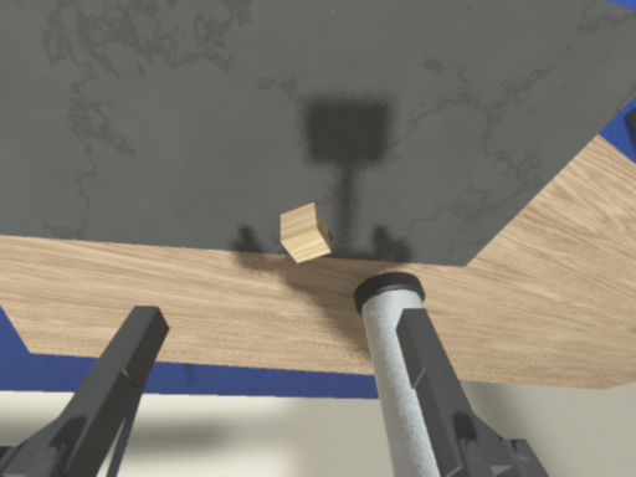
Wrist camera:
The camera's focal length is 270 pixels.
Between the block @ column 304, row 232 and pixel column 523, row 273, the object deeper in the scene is pixel column 523, row 273.
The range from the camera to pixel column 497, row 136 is 8 inches.
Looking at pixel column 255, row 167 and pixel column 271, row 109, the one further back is pixel column 255, row 167.
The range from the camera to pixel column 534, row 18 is 6 inches.
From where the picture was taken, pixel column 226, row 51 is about 6 inches away.
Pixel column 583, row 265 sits 14 inches from the camera.
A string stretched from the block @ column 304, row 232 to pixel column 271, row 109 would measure 4 inches.
